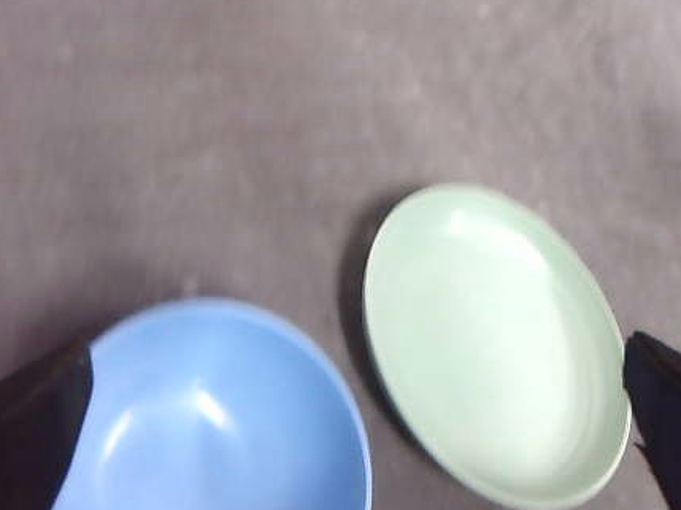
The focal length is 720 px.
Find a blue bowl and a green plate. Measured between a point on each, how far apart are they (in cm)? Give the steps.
Blue bowl: pixel (224, 453), depth ≈ 33.7 cm
Green plate: pixel (499, 348), depth ≈ 45.5 cm
Offset in the image plane ≈ 15.2 cm
Depth offset = 45.5 − 33.7 = 11.8 cm
Distance = √(offset in the image plane² + depth offset²) = √(15.2² + 11.8²) = 19.2 cm
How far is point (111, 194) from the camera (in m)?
0.38
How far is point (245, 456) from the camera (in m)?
0.34
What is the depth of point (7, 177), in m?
0.35
